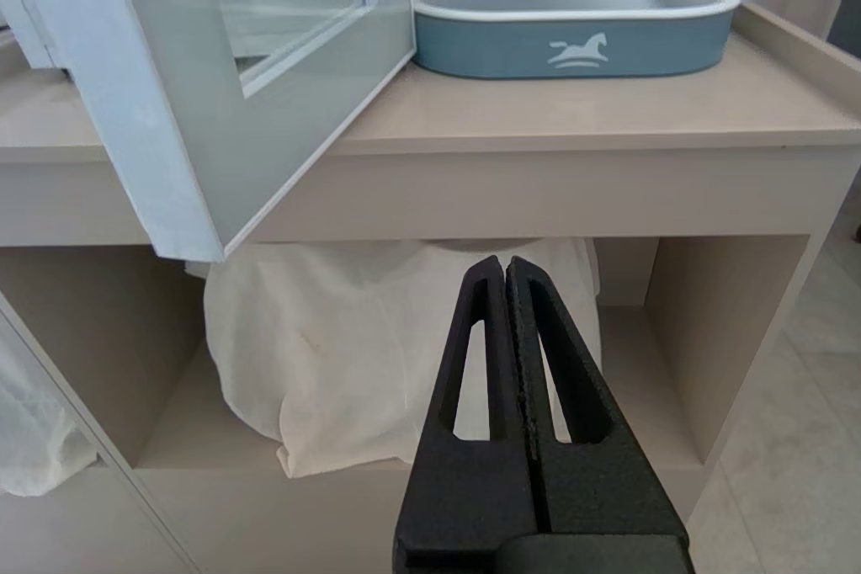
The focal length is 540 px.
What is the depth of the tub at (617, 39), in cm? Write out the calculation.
True span ≈ 30.5 cm
Edge pixels: (417, 39), (726, 39)
Span in pixels = 726 - 417 = 309 px
Depth = focal length * true span / span in pixels = 540 * 30.5 / 309 = 53.3 cm
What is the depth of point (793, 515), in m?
1.13
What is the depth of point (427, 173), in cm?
45.4
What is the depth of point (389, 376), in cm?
72.8
